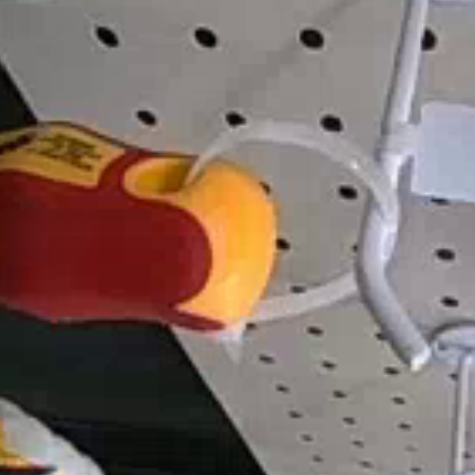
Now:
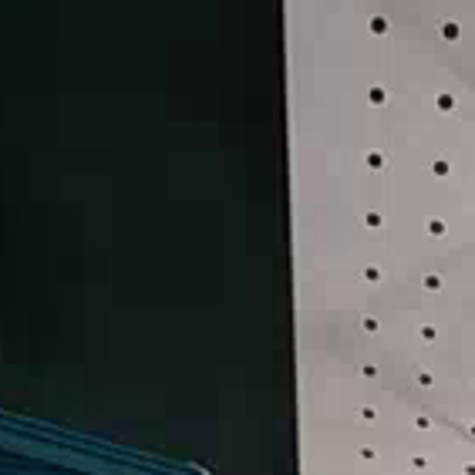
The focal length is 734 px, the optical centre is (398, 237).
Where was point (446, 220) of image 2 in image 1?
[214, 25]
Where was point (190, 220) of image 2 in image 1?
out of view
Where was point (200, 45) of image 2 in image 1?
out of view
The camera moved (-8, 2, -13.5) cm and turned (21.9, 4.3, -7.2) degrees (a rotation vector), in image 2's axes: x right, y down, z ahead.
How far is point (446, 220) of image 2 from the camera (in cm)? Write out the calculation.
In image 1: (214, 25)
Lens distortion: small
With the camera's turn undone = (214, 25) rotated by (-21.9, -4.3, 7.2) degrees = (173, 285)
Shift in x = 173 - 446 = -273 px
Pixels from centre = 173 - 398 = -225 px
Depth = (focal length × move right - pixels from centre × move ahead) / shift = (734 × (-8) - (-225) × (-13.5)) / (-273) = (-5872 - 3037.5) / (-273) = -8909.5 / (-273) = 32.6 cm
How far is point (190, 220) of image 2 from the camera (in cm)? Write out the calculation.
In image 1: out of view, so can't triangulate
Depth by eye ≈ 36.9 cm
